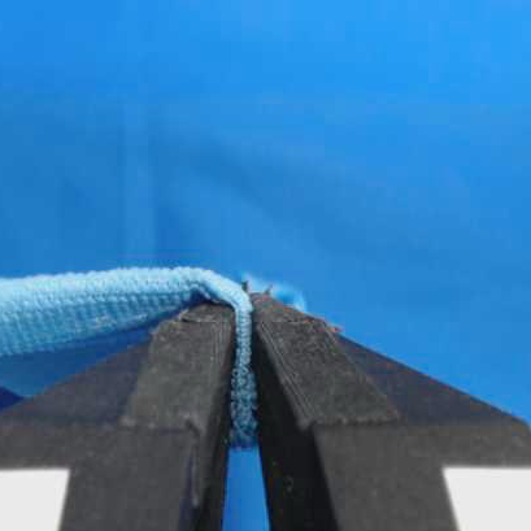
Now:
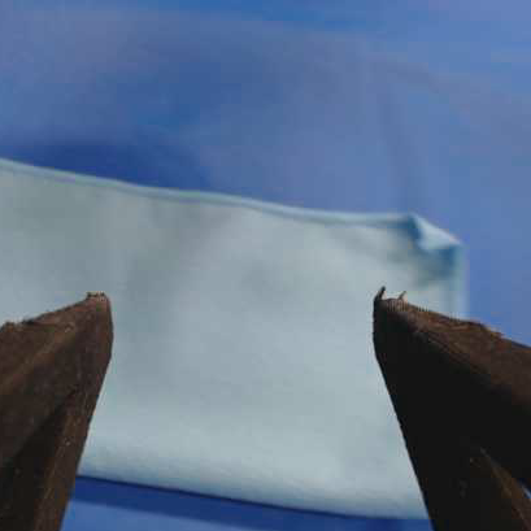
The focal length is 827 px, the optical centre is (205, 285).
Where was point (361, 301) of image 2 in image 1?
out of view
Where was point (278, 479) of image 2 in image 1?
out of view
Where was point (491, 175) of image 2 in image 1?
hidden
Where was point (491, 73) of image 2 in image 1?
[315, 133]
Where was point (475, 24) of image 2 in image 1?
[293, 38]
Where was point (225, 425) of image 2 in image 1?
out of view
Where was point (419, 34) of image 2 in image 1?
[206, 69]
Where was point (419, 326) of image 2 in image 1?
on the gripper
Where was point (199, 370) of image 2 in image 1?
out of view
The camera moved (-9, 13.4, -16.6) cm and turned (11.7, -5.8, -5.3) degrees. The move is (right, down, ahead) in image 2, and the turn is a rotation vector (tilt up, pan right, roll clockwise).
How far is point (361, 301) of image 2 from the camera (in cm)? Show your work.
Match in image 1: out of view, so can't triangulate
Depth by eye ≈ 36.6 cm
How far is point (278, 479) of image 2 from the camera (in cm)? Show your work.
Match in image 1: out of view, so can't triangulate
Depth by eye ≈ 31.2 cm
